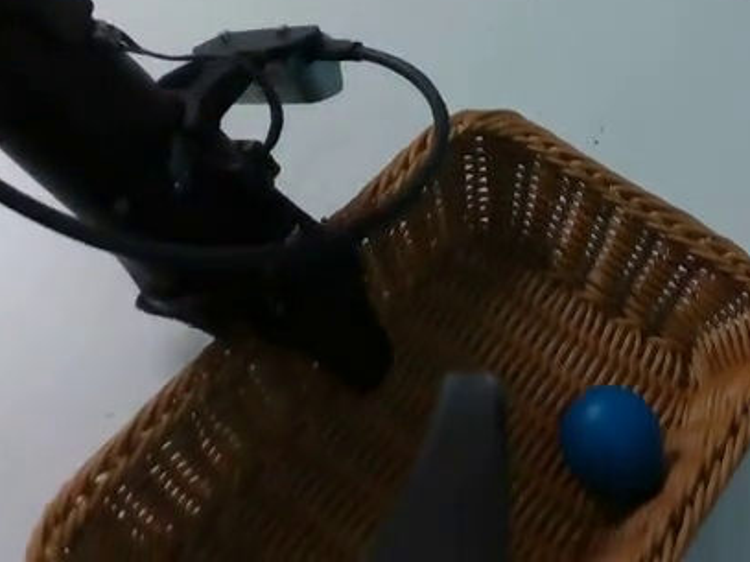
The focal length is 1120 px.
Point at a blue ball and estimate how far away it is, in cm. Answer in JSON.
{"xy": [612, 441], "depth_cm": 47.4}
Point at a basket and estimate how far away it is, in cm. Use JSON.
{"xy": [539, 271], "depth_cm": 57.0}
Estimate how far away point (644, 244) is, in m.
0.533
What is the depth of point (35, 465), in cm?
50.4
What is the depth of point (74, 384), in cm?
53.0
